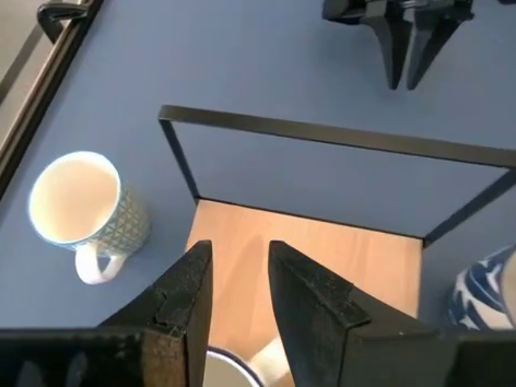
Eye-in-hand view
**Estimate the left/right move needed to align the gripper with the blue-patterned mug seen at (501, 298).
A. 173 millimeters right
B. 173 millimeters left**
A.

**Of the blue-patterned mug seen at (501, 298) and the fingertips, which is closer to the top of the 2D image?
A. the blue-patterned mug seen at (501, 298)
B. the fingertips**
B.

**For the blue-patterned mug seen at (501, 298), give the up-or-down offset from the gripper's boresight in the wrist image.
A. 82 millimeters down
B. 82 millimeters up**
A.

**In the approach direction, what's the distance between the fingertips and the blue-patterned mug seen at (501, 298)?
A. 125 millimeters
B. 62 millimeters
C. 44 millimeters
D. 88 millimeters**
D.

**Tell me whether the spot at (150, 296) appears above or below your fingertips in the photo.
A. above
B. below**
B.

